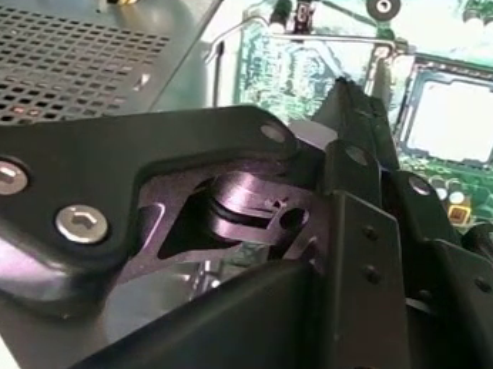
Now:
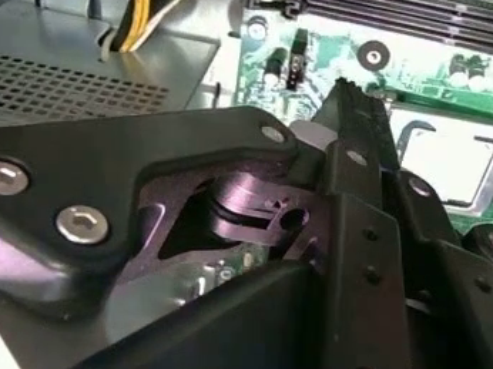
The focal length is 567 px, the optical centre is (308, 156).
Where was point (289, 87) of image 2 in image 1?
[296, 38]
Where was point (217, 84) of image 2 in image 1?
[220, 43]
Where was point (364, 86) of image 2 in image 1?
[373, 38]
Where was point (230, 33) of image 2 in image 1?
out of view
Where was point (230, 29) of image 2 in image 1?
out of view
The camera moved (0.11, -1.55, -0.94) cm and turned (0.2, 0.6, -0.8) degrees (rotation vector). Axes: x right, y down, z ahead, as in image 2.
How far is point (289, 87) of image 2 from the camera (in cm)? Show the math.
Match in image 1: (296, 38)
Lens distortion: small
With the camera's turn undone = (296, 38) rotated by (-0.2, -0.6, 0.8) degrees = (292, 40)
Parallax in y = 40 - 87 = -47 px
Pixels from centre = 40 - 156 = -116 px
Depth = (focal length * move down - pixels from centre * move ahead) / parallax = (567 * (-1.55) - (-116) * (-0.94)) / (-47) = (-878.85 - 109.04) / (-47) = -987.89 / (-47) = 21.0 cm
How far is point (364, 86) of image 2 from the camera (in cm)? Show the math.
Match in image 1: (373, 38)
Lens distortion: small
With the camera's turn undone = (373, 38) rotated by (-0.2, -0.6, 0.8) degrees = (369, 41)
Parallax in y = 41 - 86 = -45 px
Pixels from centre = 41 - 156 = -115 px
Depth = (focal length * move down - pixels from centre * move ahead) / parallax = (567 * (-1.55) - (-115) * (-0.94)) / (-45) = (-878.85 - 108.1) / (-45) = -986.95 / (-45) = 21.9 cm
